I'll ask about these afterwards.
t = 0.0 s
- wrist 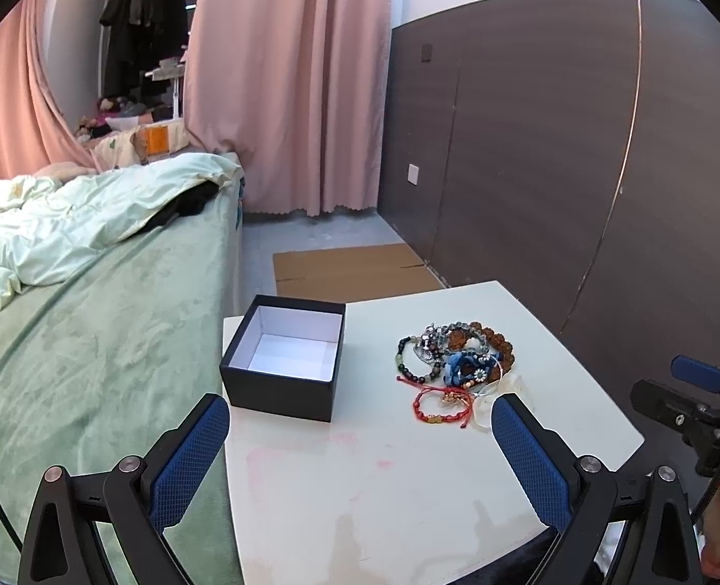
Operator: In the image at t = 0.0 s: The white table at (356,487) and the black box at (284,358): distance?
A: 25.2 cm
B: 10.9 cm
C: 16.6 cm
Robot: C
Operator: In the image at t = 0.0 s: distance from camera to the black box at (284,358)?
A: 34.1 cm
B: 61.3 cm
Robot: A
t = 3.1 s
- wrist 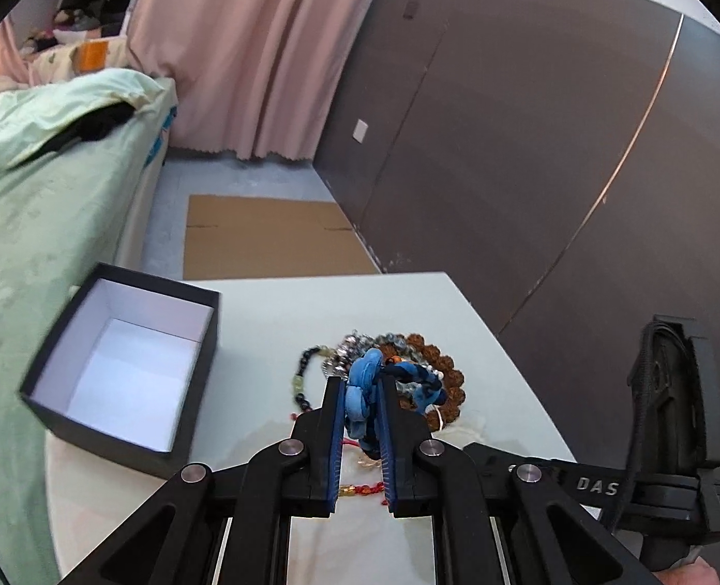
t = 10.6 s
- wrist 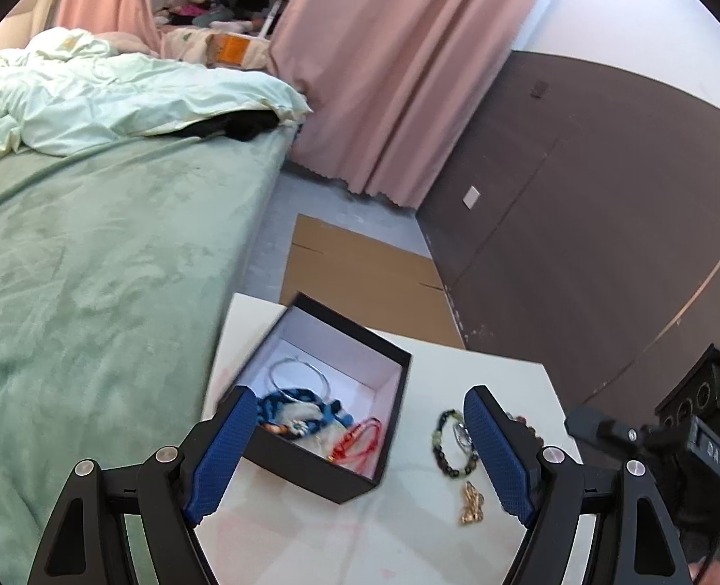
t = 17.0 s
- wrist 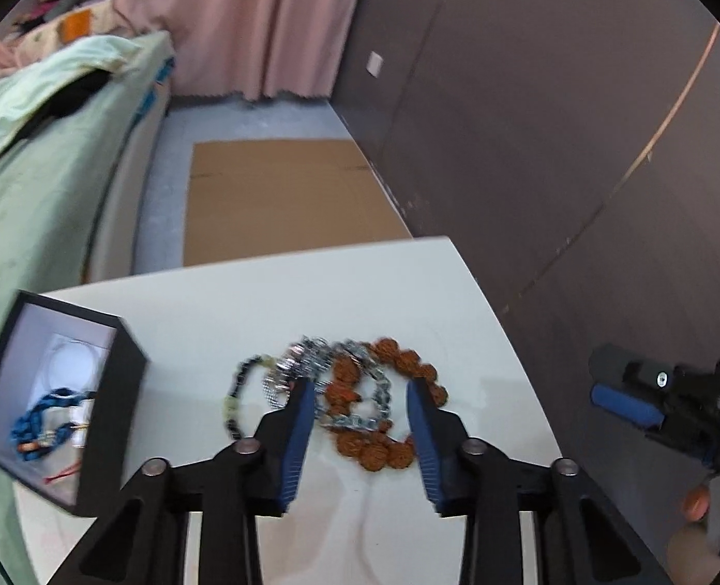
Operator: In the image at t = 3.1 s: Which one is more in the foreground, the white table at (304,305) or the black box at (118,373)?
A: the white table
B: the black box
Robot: B
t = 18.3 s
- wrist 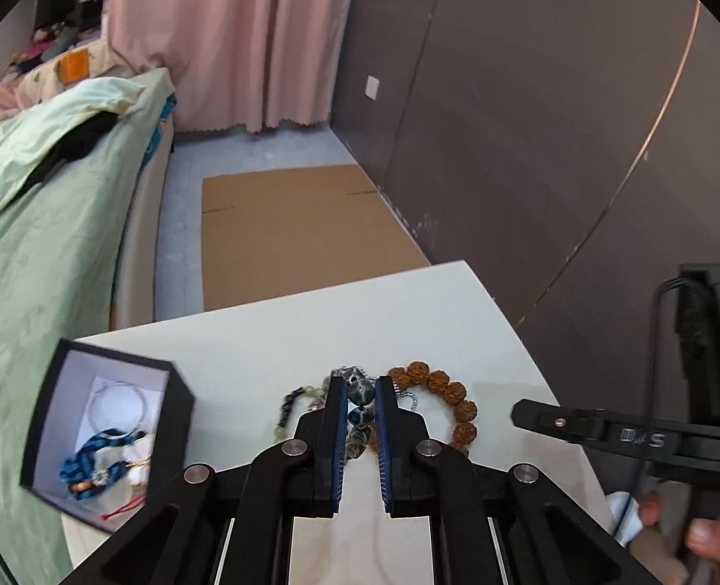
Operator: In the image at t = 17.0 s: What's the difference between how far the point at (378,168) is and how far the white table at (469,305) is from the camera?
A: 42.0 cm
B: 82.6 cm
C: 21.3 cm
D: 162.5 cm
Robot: B
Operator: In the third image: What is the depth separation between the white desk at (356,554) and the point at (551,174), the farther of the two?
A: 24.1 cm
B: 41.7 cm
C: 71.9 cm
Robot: C
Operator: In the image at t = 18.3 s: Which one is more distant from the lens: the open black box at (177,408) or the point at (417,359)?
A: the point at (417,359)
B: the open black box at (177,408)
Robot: A
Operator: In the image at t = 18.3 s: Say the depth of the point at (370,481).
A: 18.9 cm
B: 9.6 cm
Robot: A
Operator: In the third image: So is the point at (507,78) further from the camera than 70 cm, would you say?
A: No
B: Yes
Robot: B
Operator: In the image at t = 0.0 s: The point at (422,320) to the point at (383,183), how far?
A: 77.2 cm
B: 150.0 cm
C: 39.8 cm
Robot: B
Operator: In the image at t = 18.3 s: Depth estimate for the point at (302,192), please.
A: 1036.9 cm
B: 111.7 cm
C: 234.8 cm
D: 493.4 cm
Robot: B
